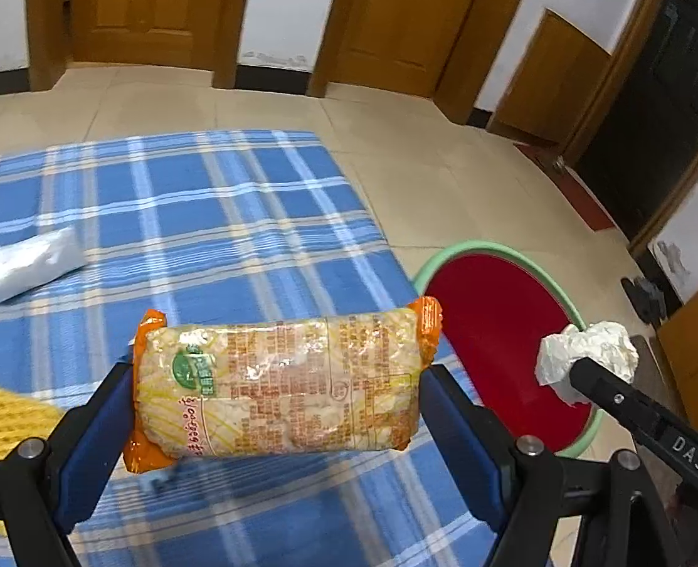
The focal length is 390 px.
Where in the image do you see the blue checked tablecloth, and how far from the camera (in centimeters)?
[195, 198], 29.3 centimeters

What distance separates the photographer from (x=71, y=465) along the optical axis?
58 millimetres

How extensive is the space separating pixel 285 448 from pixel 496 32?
2215 mm

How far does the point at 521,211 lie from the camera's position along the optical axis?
165.4 centimetres

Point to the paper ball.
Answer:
(589, 349)

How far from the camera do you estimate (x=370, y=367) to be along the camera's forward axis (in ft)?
0.37

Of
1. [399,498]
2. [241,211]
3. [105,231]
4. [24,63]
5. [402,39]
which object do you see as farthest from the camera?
[402,39]

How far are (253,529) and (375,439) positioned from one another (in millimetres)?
109

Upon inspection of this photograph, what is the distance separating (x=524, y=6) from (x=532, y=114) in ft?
2.48

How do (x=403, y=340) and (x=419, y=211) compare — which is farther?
(x=419, y=211)

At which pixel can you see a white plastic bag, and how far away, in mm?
[35, 261], 185 mm

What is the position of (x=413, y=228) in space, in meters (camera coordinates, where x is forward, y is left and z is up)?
(1.289, -0.222, 0.183)

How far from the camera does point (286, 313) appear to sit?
255 millimetres

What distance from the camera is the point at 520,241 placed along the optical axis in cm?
148.7

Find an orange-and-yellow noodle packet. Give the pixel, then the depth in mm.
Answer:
(281, 349), 108 mm

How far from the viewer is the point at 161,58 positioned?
4.926 feet

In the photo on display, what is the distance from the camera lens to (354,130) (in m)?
1.60

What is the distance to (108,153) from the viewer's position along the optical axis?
295 mm

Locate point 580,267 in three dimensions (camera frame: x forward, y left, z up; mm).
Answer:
(1554, -1081, 57)

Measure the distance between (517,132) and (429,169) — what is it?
1110mm

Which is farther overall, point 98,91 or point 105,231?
point 98,91
